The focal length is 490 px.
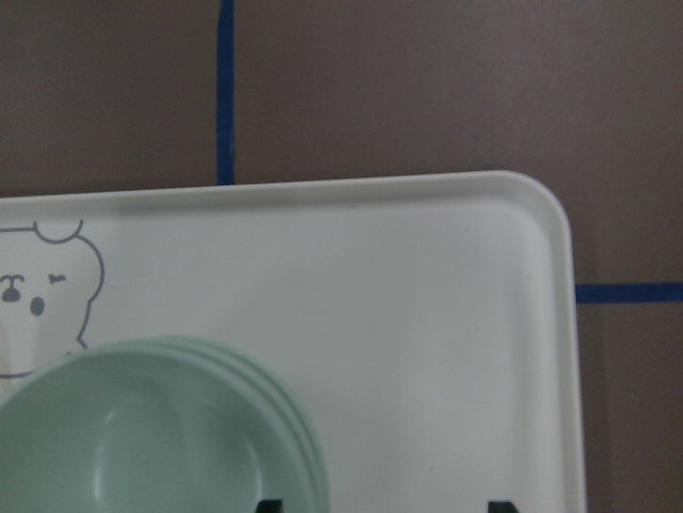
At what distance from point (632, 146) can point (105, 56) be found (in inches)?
11.87

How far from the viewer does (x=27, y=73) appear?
30.0cm

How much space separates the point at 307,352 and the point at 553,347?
0.406 feet

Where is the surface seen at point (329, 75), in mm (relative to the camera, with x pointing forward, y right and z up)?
(278, -8, 101)

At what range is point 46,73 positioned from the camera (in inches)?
11.75

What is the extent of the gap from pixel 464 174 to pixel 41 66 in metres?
0.261

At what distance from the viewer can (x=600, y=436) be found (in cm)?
23.9

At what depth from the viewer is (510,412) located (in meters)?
0.244

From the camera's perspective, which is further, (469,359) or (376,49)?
(376,49)

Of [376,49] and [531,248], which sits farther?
[376,49]

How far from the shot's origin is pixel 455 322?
252 mm

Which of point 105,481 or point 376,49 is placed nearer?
point 105,481

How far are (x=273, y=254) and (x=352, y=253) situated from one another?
43 mm

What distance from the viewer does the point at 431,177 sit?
0.258m

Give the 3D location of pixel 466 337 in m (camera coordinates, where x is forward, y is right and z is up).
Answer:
(0.251, 0.063, -0.042)

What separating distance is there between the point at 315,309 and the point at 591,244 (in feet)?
0.478

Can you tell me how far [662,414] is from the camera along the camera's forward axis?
0.778ft

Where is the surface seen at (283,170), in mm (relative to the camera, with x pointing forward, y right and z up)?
(274, -33, 47)

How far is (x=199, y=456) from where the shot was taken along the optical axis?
9.74 inches

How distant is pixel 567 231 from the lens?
24.5cm

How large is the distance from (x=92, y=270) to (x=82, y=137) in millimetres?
80
